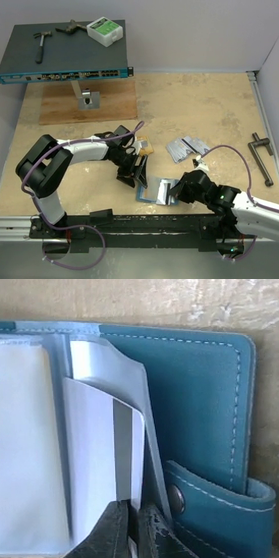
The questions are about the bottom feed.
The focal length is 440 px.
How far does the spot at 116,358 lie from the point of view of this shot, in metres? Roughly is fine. approx. 0.14m
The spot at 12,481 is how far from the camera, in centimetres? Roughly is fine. approx. 17cm
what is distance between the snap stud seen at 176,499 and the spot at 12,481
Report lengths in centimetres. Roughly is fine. approx. 7cm
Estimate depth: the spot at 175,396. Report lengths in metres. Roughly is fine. approx. 0.14m
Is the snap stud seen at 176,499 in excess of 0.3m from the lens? no
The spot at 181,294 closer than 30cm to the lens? yes
